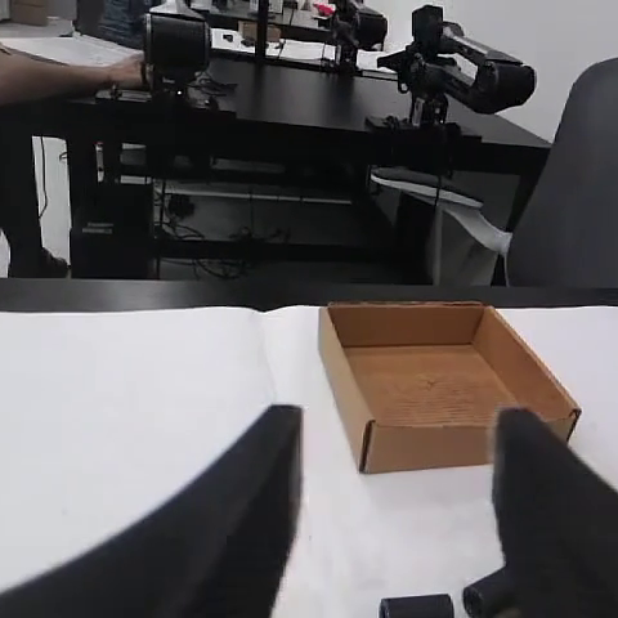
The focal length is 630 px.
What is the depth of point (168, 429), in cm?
41.1
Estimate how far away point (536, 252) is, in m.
1.288
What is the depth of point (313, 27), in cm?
263.0
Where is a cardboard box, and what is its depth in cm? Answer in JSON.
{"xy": [424, 374], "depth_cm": 51.7}
